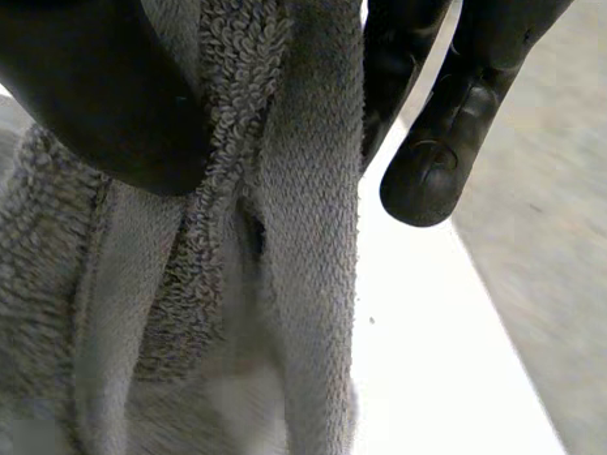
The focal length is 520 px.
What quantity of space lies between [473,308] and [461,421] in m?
0.193

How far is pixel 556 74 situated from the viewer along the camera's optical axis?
0.679 meters

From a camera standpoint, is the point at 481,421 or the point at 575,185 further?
the point at 575,185

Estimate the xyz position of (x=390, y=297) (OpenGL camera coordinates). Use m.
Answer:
(0.076, -0.062, -0.462)

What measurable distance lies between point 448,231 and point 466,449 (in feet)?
1.050

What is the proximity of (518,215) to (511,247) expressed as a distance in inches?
1.61

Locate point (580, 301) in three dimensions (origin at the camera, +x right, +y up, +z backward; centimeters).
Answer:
(31.1, -8.4, -60.5)

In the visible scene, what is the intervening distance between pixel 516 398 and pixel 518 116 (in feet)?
1.183

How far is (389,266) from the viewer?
1.628 ft

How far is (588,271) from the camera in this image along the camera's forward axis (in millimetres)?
607

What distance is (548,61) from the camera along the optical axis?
69.0 cm

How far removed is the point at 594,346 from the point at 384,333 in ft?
0.999

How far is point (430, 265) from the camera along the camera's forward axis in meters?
0.578

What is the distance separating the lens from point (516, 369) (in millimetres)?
605

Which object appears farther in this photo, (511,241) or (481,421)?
(511,241)

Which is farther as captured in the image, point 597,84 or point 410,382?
point 597,84

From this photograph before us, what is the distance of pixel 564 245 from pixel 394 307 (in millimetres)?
286

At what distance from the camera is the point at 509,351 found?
2.029ft

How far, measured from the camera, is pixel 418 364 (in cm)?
43.4

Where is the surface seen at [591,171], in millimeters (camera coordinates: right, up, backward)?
(336, 66, -628)

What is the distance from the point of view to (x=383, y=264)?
49.0cm
